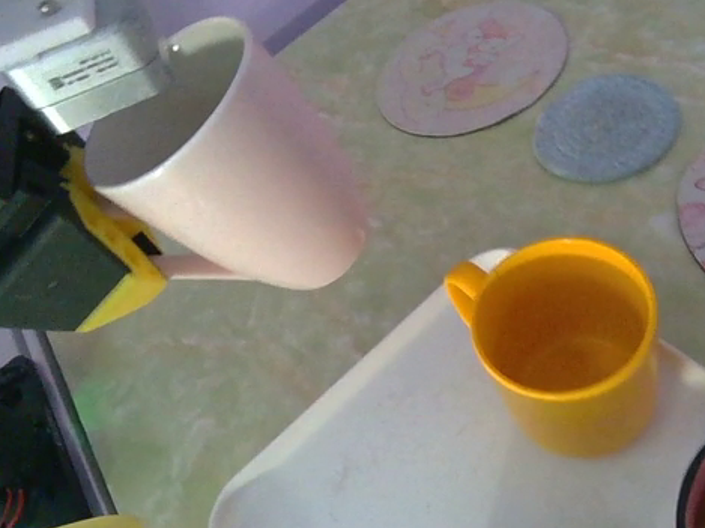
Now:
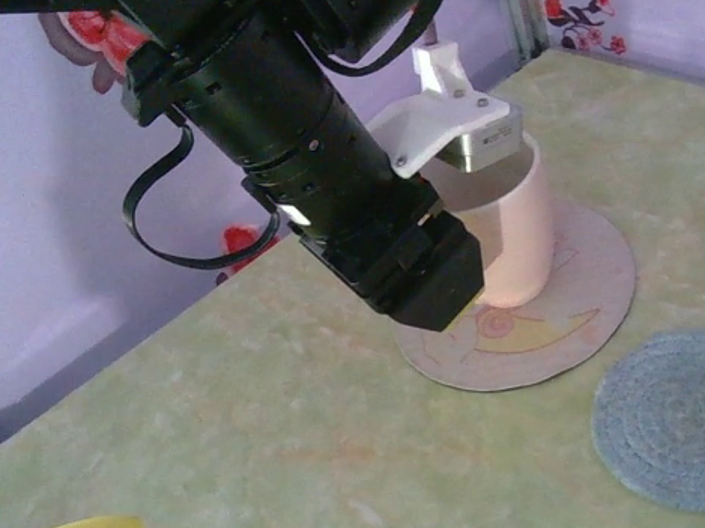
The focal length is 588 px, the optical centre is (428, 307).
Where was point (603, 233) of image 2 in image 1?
[543, 21]
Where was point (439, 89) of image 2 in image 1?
moved
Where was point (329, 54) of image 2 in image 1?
moved
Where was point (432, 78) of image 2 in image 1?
moved
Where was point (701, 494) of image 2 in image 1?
[607, 169]
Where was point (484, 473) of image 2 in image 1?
[455, 183]
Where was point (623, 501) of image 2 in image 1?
[554, 184]
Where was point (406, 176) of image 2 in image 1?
moved
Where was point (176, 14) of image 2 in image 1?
moved
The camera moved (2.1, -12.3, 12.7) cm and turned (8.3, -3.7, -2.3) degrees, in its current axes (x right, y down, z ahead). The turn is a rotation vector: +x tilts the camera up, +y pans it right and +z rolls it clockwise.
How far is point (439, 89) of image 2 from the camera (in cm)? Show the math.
Same point in image 1: it moved, so can't triangulate
Estimated depth ≈ 30.5 cm
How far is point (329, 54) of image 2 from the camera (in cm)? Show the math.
Same point in image 1: it moved, so can't triangulate
Estimated depth ≈ 24.6 cm
